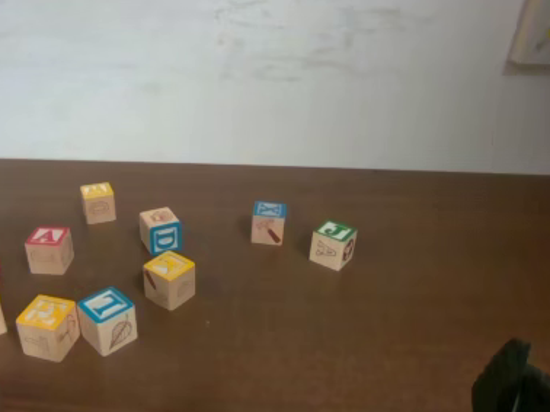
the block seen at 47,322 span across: 4.4 cm
